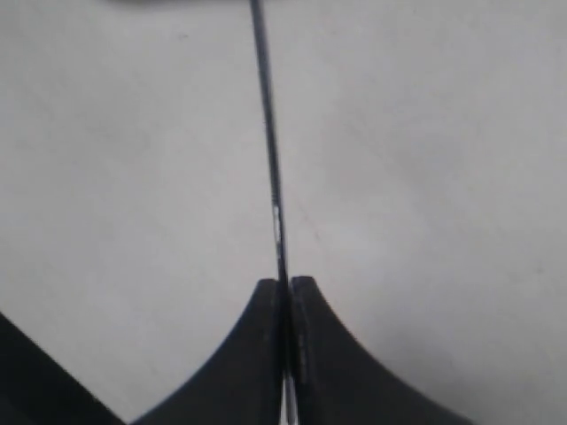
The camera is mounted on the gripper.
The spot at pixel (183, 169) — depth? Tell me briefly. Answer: 18.4 cm.
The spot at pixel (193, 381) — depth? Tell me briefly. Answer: 7.2 cm.
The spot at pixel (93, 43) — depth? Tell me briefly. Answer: 17.0 cm.
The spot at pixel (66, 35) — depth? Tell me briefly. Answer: 17.0 cm.
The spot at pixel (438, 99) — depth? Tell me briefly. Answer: 16.5 cm.
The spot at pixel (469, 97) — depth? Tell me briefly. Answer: 16.4 cm.
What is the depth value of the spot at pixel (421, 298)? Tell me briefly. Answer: Depth: 19.3 cm.
